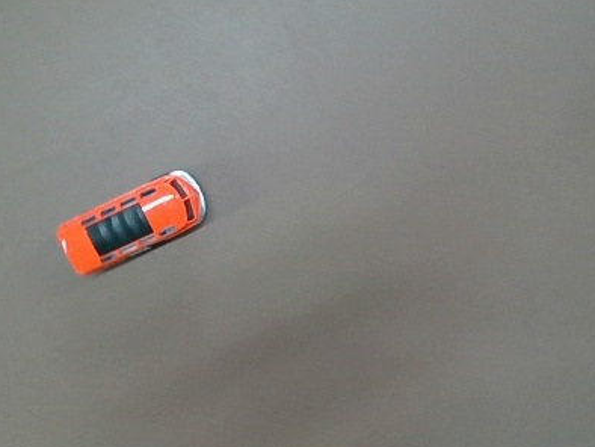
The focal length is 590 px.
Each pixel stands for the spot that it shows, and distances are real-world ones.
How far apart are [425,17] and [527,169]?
166mm

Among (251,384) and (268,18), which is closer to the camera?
(268,18)

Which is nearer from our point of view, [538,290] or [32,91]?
[32,91]

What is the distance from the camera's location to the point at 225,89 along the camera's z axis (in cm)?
52.1

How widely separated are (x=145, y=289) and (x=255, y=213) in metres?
0.12

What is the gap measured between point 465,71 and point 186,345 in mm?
358

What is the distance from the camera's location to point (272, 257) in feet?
1.78

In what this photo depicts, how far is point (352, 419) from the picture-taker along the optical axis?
567 mm

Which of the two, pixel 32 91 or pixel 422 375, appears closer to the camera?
pixel 32 91

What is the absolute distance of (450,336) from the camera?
561mm

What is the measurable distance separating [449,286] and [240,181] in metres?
0.22

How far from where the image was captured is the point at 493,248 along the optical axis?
0.55 metres

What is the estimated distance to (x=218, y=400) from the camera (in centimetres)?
55.8

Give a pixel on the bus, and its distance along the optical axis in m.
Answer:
(132,221), 0.485 m

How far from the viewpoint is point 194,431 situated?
22.09 inches

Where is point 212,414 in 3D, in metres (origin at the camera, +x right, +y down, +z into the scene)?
(-0.083, 0.186, 0.560)

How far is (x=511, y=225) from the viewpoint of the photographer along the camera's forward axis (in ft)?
1.80

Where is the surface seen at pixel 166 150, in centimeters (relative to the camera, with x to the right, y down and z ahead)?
(-11.7, -6.5, 52.6)
